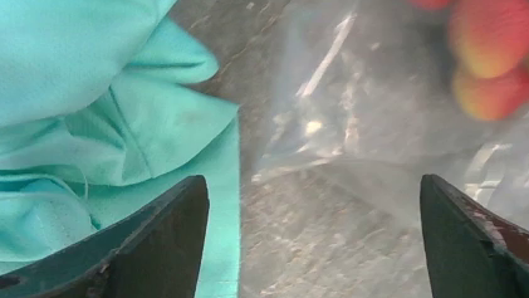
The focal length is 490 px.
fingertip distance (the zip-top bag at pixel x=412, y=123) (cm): 10.6
